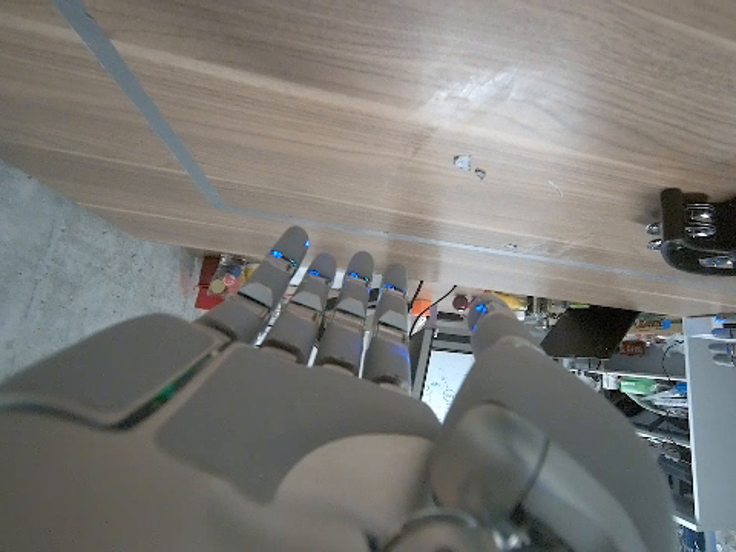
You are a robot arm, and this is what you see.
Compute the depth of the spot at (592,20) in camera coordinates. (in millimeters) About 166 mm.
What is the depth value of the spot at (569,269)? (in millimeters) About 556 mm.
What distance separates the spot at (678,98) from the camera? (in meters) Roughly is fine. About 0.20 m.
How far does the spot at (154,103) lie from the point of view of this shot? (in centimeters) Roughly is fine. About 29 cm.
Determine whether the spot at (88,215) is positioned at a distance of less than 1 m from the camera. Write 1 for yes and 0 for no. 1
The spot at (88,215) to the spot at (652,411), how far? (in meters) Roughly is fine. About 2.73 m.
